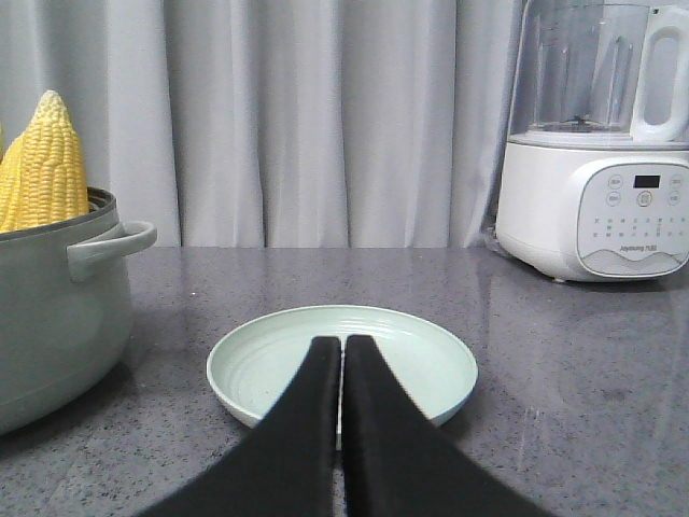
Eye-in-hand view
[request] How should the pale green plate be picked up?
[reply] Grip it gently by the rim and keep it level.
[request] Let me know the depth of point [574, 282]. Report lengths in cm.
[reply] It's about 66.3 centimetres away.
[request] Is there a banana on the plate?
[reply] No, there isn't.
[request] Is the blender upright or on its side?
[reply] Upright
